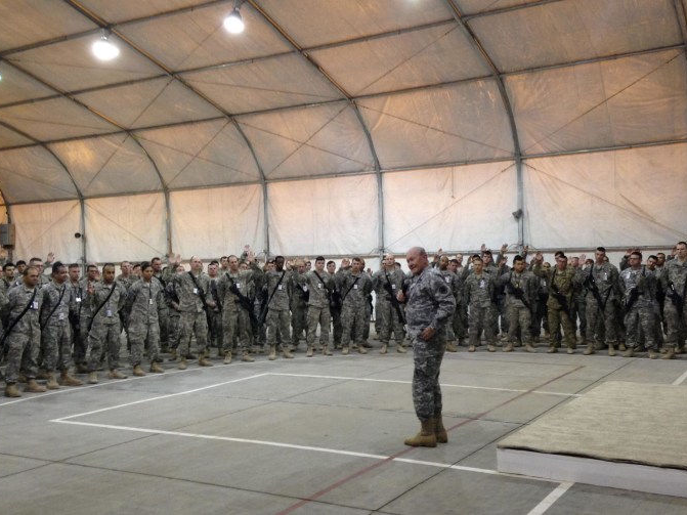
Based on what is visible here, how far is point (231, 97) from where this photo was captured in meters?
17.8

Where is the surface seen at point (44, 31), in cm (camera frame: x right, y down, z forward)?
(-674, -510, 1521)

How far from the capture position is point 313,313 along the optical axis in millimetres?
13171

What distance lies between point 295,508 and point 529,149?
13735mm

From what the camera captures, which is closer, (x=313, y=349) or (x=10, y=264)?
(x=10, y=264)

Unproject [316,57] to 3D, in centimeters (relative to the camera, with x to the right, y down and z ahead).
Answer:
(-62, -463, 1566)

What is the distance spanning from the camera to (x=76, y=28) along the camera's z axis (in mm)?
15057

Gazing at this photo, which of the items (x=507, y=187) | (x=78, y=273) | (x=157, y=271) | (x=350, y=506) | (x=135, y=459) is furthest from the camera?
(x=507, y=187)

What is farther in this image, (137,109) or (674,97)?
(137,109)

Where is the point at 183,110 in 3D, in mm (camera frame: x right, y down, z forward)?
(-4392, -4053, 18568)

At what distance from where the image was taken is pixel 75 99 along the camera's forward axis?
61.0 feet

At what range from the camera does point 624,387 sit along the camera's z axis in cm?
750

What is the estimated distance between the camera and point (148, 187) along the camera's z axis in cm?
2239

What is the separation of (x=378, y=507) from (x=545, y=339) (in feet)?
36.7

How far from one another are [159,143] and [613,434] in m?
17.6

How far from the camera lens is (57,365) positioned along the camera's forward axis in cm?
1086

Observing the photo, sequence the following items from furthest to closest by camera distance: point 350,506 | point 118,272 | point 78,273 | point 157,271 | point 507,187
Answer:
point 118,272
point 507,187
point 157,271
point 78,273
point 350,506

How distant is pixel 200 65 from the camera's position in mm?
16398

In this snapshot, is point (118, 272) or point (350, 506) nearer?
point (350, 506)

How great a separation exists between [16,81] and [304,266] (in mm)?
9976

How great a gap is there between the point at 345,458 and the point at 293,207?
14.9m

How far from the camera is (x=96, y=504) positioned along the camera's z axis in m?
4.85

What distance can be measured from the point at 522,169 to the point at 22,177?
689 inches
